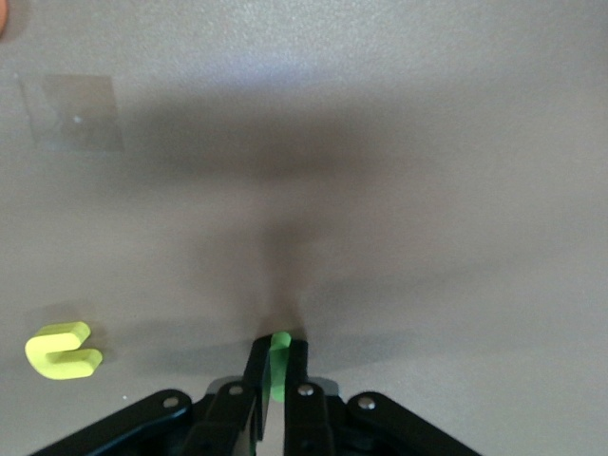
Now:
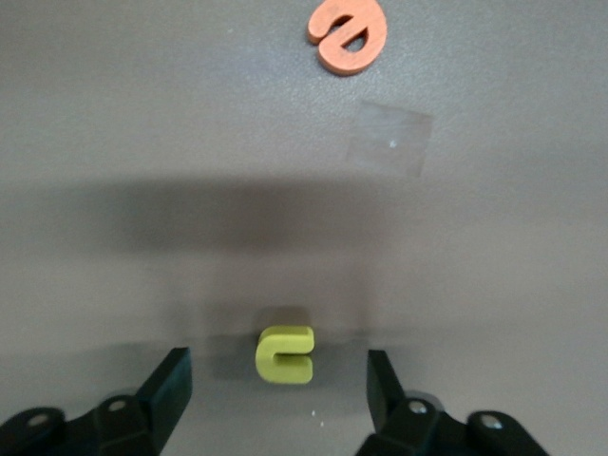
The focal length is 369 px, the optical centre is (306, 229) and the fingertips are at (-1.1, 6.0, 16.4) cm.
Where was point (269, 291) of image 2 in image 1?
[25, 293]
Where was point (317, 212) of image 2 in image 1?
[32, 208]
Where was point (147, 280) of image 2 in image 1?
out of view
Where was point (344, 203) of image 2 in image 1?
[56, 194]
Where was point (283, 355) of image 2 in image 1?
[60, 352]
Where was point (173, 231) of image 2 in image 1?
out of view
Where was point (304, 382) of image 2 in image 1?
[88, 375]
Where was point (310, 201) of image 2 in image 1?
[18, 198]
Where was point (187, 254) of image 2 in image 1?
out of view
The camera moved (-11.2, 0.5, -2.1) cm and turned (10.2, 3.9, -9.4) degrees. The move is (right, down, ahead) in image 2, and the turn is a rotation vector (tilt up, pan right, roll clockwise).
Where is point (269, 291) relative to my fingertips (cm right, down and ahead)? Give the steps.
Match in image 1: (25, 293)
Lens distortion: small
Corrected for the turn = (25, 293) rotated by (-10.2, -3.9, 9.4) degrees = (-42, 314)
Disparity in x = -42 − 269 = -311 px
Pixels from centre = -42 − 306 = -348 px
Depth = (focal length × move right − pixels from centre × move ahead) ÷ disparity = (369 × (-11.2) − (-348) × (-2.1)) ÷ (-311) = (-4132.8 − 730.8) ÷ (-311) = -4863.6 ÷ (-311) = 15.6 cm
Right of the camera = (x − centre x) × depth ÷ focal length = (269 − 306) × 15.6 ÷ 369 = -1.6 cm
Down from the camera = (y − centre y) × depth ÷ focal length = (291 − 229) × 15.6 ÷ 369 = 2.6 cm
From the fingertips = (right, down, depth) − fingertips = (-1.6, 2.6, 15.6) − (-1.1, 6.0, 16.4) = (-0.5, -3.4, -0.8) cm
Between the fingers? no
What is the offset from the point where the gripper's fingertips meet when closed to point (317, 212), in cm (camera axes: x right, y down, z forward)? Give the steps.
Match in image 1: (32, 208)
Lens distortion: small
Corrected for the turn = (32, 208) rotated by (-10.2, -3.9, 9.4) degrees = (-5, 225)
Disparity in x = -5 − 317 = -322 px
Pixels from centre = -5 − 306 = -311 px
Depth = (focal length × move right − pixels from centre × move ahead) ÷ disparity = (369 × (-11.2) − (-311) × (-2.1)) ÷ (-322) = (-4132.8 − 653.1) ÷ (-322) = -4785.9 ÷ (-322) = 14.9 cm
Right of the camera = (x − centre x) × depth ÷ focal length = (317 − 306) × 14.9 ÷ 369 = 0.4 cm
Down from the camera = (y − centre y) × depth ÷ focal length = (212 − 229) × 14.9 ÷ 369 = -0.7 cm
From the fingertips = (right, down, depth) − fingertips = (0.4, -0.7, 14.9) − (-1.1, 6.0, 16.4) = (1.5, -6.7, -1.5) cm
Between the fingers? no
